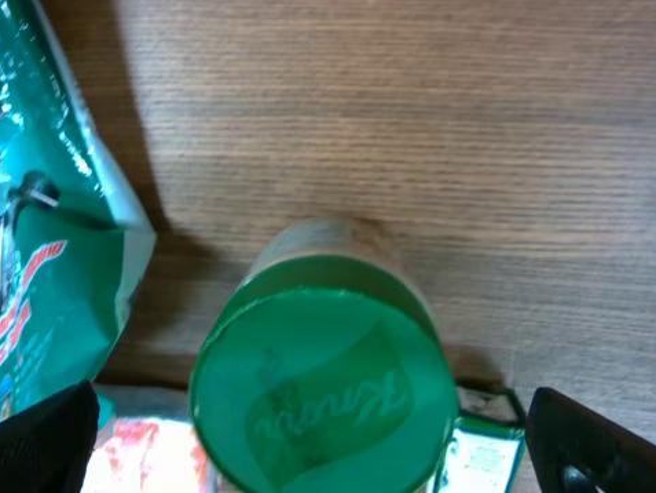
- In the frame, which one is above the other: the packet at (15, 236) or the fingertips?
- The packet at (15, 236).
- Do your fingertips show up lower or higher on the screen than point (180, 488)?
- Higher.
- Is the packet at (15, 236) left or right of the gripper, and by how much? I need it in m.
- 0.115 metres to the left.
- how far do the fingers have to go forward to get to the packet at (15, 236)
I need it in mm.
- Roughly 84 millimetres.
